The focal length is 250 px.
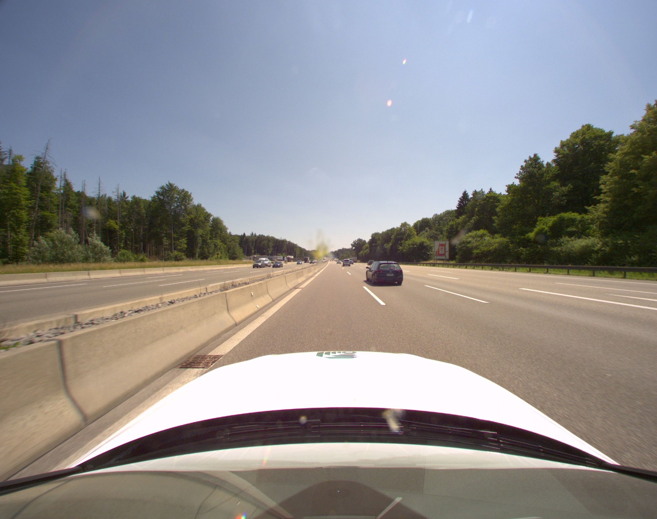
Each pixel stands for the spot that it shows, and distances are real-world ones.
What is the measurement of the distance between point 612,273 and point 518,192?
2389 cm

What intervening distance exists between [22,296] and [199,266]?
3315 centimetres

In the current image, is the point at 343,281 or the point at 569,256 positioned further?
the point at 569,256

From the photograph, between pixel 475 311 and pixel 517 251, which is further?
pixel 517 251

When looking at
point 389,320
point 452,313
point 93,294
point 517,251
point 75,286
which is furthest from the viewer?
point 517,251

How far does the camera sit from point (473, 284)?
14177 millimetres

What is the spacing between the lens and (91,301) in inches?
402

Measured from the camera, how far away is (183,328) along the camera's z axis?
162 inches

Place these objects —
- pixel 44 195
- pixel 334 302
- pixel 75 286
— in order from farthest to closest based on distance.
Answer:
pixel 44 195, pixel 75 286, pixel 334 302

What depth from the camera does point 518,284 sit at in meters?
13.7

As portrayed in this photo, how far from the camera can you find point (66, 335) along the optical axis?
2.58 metres

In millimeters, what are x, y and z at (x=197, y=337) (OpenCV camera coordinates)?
(-2364, 1373, 4286)

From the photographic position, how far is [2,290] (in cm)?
1608

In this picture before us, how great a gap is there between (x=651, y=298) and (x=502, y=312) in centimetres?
658

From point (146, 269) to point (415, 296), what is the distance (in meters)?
35.1

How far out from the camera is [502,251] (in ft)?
120

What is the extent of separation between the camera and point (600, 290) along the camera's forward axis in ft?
34.8

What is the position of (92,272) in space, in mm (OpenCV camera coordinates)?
(-24229, 1405, 24778)

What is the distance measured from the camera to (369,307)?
7.83m

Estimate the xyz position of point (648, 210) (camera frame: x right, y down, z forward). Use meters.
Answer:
(27.98, -4.19, 21.83)

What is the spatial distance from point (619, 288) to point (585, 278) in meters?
5.76

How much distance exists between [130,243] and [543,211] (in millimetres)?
105214

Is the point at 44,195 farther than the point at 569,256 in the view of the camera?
Yes
